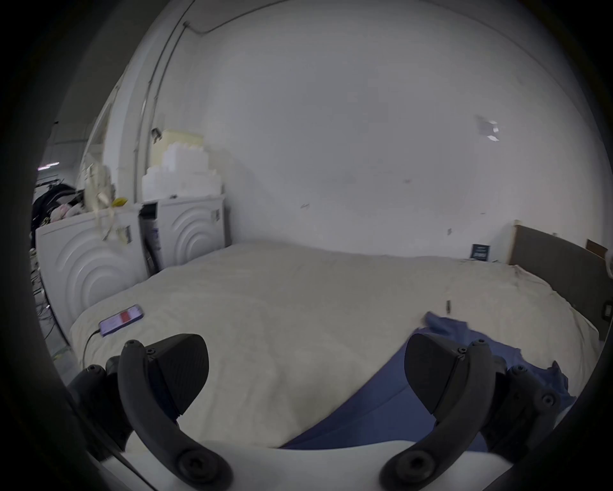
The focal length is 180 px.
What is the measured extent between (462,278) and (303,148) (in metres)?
1.197

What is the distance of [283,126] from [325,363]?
1327mm

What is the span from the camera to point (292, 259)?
930 millimetres

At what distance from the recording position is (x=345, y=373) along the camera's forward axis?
0.974 feet

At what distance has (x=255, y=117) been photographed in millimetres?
1108

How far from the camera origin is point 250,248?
105.9 cm

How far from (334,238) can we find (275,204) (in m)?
0.477

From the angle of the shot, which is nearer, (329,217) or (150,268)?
(150,268)

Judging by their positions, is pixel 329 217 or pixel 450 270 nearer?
pixel 450 270

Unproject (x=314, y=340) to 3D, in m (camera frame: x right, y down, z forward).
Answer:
(0.018, 0.222, 0.390)

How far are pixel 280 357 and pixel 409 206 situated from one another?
1066 mm

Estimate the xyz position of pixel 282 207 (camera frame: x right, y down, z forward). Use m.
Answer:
(-0.171, -0.264, 1.227)

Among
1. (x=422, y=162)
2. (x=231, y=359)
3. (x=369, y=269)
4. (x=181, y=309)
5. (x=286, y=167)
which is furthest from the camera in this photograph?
(x=286, y=167)

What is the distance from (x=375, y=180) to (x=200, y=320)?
1110 millimetres

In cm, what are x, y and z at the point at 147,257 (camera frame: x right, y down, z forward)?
(-83.4, 6.1, 70.3)

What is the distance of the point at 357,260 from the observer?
0.950 metres

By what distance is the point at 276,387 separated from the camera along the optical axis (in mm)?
264

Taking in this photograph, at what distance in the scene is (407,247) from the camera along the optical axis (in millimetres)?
1048

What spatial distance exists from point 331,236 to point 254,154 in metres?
0.814

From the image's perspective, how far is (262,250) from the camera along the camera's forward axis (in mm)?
1030

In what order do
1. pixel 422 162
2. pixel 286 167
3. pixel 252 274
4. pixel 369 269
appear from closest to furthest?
1. pixel 252 274
2. pixel 369 269
3. pixel 422 162
4. pixel 286 167

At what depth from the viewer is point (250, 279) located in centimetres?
66.7

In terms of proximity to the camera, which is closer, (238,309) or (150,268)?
(238,309)
